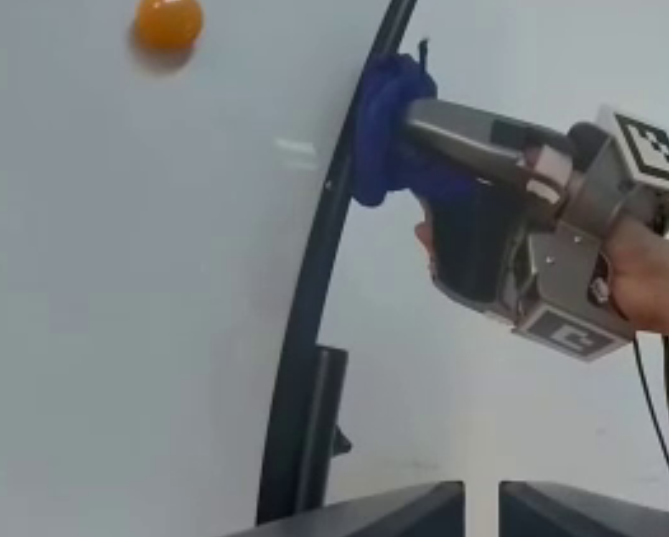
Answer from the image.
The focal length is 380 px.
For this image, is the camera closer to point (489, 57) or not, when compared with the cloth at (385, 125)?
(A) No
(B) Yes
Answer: A
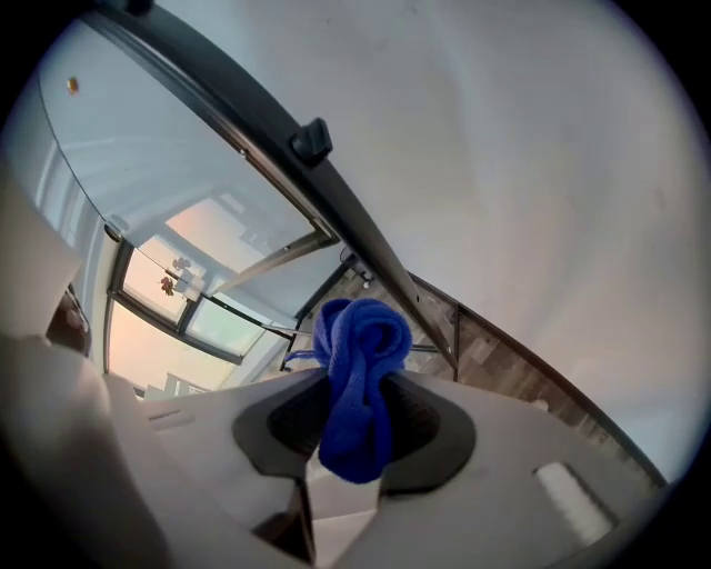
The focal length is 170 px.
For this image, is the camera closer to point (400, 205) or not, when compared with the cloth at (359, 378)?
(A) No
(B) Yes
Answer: A
